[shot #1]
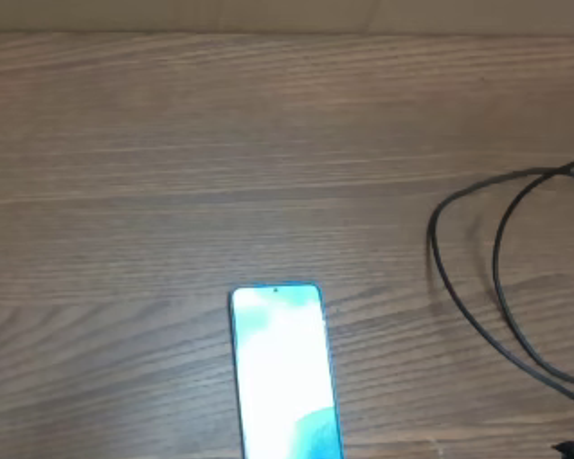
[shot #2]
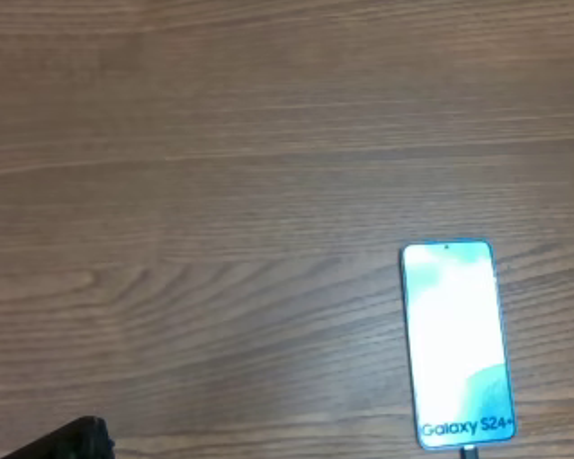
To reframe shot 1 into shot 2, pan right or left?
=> left
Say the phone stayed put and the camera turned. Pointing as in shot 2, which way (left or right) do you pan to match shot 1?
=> right
